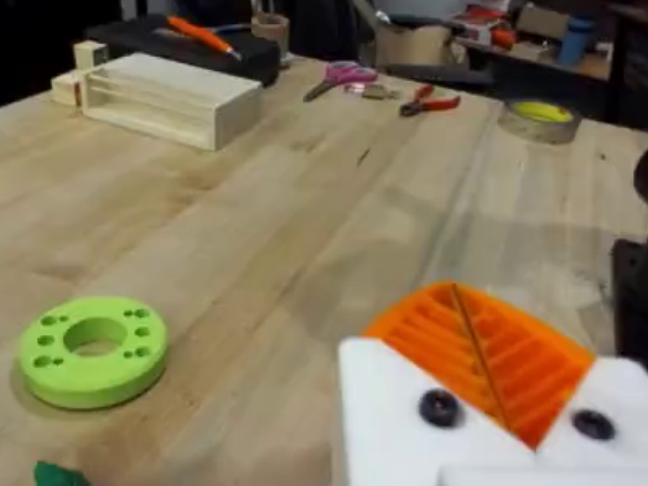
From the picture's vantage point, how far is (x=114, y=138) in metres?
0.66

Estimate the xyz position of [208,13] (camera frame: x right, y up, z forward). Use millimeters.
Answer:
(-332, 656, 1701)

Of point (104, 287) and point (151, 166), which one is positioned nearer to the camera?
point (104, 287)

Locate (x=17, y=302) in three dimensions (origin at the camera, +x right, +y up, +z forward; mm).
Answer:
(-218, -42, 414)

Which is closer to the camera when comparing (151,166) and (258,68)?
(151,166)

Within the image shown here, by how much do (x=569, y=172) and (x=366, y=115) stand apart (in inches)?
10.61

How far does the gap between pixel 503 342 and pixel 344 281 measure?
340 millimetres

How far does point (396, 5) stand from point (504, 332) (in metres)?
2.23

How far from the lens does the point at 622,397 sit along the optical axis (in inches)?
4.84

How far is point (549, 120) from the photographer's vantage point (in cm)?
79.2

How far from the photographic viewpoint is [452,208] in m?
0.61

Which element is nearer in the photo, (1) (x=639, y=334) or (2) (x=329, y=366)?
(2) (x=329, y=366)

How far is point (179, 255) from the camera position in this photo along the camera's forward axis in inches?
19.15

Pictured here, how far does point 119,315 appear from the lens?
385 millimetres

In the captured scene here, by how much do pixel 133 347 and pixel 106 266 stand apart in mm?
125

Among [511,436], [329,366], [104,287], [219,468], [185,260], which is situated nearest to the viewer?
[511,436]

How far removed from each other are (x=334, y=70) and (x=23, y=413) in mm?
745

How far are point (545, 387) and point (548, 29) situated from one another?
1.92 meters

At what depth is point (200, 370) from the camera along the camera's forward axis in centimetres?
37.9

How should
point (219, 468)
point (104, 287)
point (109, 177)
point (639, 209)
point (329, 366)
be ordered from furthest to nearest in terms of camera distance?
point (639, 209), point (109, 177), point (104, 287), point (329, 366), point (219, 468)

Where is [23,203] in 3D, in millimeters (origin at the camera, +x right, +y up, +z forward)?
(-270, 36, 526)

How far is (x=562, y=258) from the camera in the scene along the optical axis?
550 mm

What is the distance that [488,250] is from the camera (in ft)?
1.79
